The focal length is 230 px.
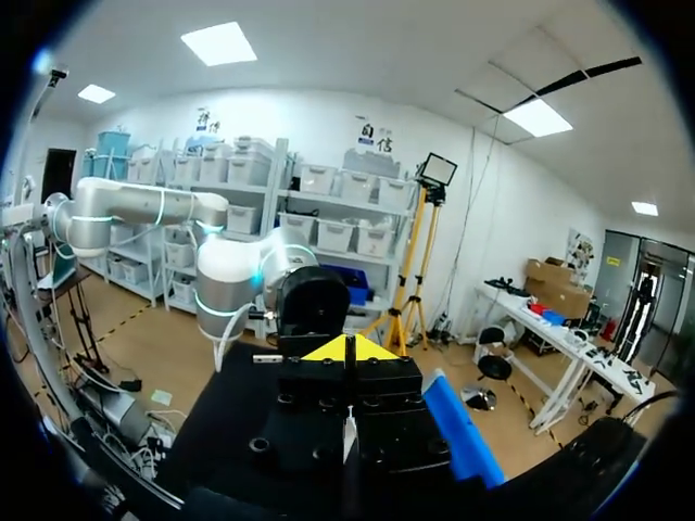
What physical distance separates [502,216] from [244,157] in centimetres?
296.8

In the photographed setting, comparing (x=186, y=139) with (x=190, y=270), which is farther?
(x=186, y=139)

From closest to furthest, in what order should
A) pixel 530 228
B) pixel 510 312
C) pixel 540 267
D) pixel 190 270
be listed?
pixel 510 312 < pixel 190 270 < pixel 540 267 < pixel 530 228

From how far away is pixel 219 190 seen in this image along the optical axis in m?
2.141

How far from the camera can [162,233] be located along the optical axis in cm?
168.8

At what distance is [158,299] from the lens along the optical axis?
2.029 metres

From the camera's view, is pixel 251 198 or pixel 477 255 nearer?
pixel 251 198

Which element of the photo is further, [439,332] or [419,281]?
[439,332]

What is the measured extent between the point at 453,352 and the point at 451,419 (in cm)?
236.2

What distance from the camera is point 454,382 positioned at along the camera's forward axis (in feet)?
5.638

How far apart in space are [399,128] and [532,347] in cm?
336.5

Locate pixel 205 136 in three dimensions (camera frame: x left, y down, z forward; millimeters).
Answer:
(1720, -1378, 2031)

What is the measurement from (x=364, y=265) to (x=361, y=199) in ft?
2.762

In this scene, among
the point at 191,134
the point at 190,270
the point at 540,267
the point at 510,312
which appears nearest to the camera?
the point at 510,312

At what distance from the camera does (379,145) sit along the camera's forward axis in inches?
87.72

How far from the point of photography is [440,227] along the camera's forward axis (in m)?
2.420

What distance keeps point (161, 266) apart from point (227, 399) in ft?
8.101

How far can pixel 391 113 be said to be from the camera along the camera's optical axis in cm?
216.6

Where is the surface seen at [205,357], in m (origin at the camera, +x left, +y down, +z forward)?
(1.216, 0.866, 1.477)

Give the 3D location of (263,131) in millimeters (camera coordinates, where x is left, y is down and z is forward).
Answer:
(961, -1316, 2101)

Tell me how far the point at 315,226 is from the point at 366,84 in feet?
5.165

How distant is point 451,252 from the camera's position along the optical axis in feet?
8.126

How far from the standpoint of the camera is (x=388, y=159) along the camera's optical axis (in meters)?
2.250
